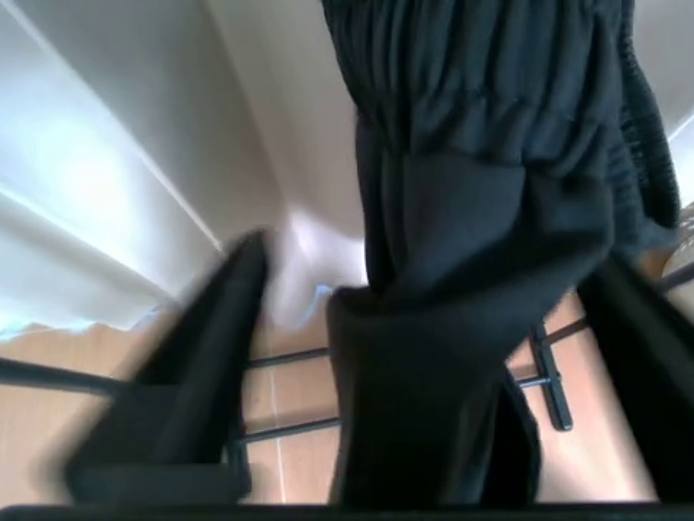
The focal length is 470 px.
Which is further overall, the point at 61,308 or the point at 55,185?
the point at 61,308

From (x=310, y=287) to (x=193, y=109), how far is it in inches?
24.43

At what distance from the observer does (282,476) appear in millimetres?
1092

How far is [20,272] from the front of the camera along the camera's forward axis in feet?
2.754

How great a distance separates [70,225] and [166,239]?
5.67 inches

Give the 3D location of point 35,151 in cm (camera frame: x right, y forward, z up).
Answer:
(-31.5, 50.4, 11.1)

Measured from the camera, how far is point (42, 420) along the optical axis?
3.897 ft

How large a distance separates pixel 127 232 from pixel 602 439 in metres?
1.091

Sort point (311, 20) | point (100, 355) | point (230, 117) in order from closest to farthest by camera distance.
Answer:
point (311, 20) < point (230, 117) < point (100, 355)

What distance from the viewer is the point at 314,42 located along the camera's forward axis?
44.2 cm

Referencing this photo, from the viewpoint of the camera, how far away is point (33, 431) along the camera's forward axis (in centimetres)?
117.9

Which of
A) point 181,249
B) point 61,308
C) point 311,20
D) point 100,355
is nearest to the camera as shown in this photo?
point 311,20

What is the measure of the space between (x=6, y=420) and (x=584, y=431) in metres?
1.387

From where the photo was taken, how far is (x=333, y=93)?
1.667 ft

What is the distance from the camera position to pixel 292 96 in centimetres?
50.5

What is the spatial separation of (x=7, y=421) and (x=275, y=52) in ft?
3.942

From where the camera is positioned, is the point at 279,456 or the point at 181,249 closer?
the point at 181,249

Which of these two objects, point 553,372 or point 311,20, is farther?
point 553,372

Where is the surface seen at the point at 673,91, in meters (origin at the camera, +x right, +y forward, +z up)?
(0.396, 0.536, 0.205)

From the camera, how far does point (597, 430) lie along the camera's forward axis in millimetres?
1070

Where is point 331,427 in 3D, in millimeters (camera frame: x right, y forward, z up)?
(-33, 1107, -391)

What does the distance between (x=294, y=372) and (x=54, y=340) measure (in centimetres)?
63.5

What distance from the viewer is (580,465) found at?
1045 millimetres
